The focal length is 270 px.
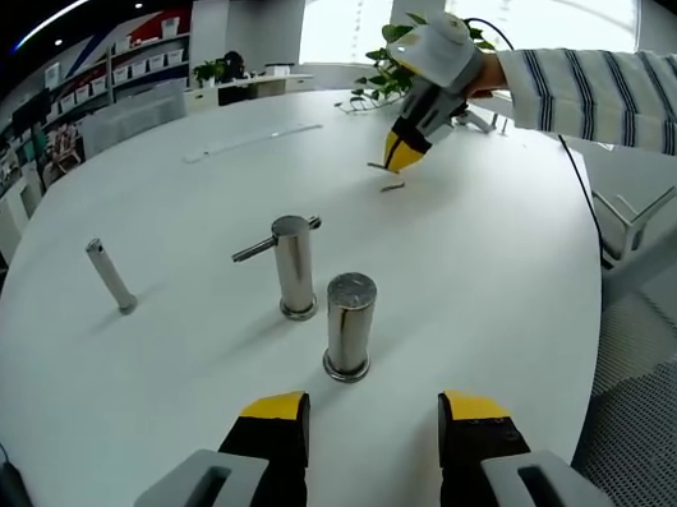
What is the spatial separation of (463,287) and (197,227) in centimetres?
24.9

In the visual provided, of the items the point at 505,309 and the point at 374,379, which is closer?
the point at 374,379

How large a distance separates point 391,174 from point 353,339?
0.28 m

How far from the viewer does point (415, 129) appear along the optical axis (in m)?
0.27

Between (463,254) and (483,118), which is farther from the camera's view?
(483,118)

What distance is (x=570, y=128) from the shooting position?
0.601 feet

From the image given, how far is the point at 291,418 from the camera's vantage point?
3.20 inches

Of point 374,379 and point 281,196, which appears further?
point 281,196

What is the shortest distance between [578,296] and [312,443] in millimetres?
269

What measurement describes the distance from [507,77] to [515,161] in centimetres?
41.0

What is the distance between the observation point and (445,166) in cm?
39.9

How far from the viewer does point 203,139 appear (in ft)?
1.62

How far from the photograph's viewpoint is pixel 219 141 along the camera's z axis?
0.47 m

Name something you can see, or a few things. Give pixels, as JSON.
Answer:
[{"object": "mesh chair", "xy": [671, 362]}]

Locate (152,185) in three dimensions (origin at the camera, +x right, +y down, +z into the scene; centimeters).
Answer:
(-28.3, -10.8, 33.1)

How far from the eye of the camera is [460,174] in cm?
38.0

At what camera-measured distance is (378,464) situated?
10.1 cm

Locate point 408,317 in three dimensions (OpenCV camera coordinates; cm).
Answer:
(4.6, 4.2, 17.2)
